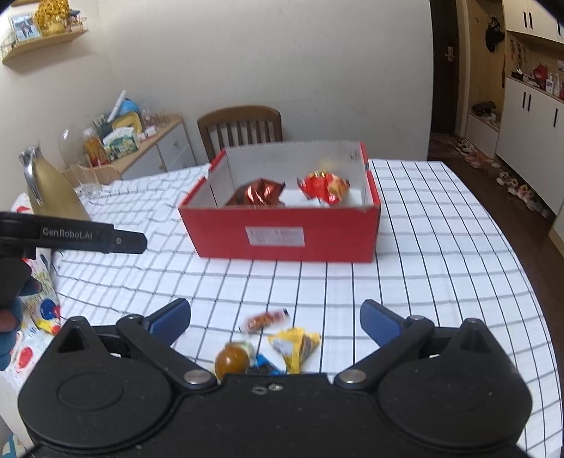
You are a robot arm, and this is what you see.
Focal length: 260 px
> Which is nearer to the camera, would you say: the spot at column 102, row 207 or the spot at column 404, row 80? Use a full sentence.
Measured from the camera, the closer of the spot at column 102, row 207 and the spot at column 404, row 80 is the spot at column 102, row 207.
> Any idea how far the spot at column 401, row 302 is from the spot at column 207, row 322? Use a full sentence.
The straight-line distance between the spot at column 401, row 302 and the spot at column 207, row 322 is 26.1 centimeters.
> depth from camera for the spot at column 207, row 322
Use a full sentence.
Looking through the camera, the spot at column 207, row 322 is about 33.6 centimeters away.
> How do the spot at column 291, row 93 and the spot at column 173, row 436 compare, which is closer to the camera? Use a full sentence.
In the comparison between the spot at column 291, row 93 and the spot at column 173, row 436, the closer to the camera is the spot at column 173, row 436.
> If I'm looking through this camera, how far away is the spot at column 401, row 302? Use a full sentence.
Seen from the camera, the spot at column 401, row 302 lies at a depth of 31.3 centimeters.
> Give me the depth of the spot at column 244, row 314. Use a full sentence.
Looking through the camera, the spot at column 244, row 314 is about 33.9 centimeters away.
